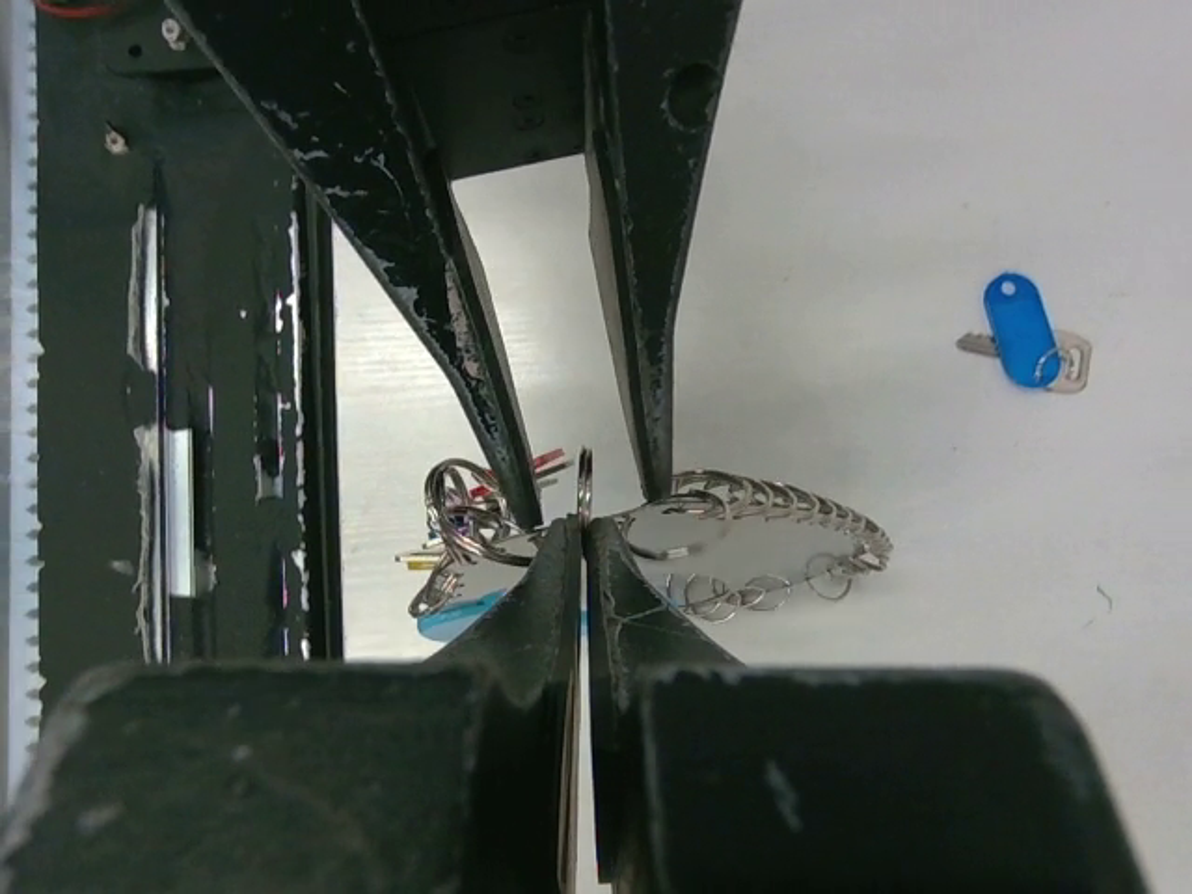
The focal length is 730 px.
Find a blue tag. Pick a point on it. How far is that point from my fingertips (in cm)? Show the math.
Where the fingertips would meet: at (586, 531), depth ≈ 14.9 cm
Blue tag: at (1029, 352), depth ≈ 28.9 cm
Ahead = object depth - fingertip depth = 28.9 - 14.9 = 14.0 cm
Right of the fingertips ≈ 17.5 cm
Down from the fingertips ≈ -5.6 cm
Distance = √(ahead² + right² + down²) = √(14.0² + 17.5² + (-5.6)²) = 23.1 cm
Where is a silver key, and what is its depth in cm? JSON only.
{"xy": [1073, 349], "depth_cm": 29.3}
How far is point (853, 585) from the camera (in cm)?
28.9
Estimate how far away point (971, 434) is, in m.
0.292
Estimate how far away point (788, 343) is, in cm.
29.8
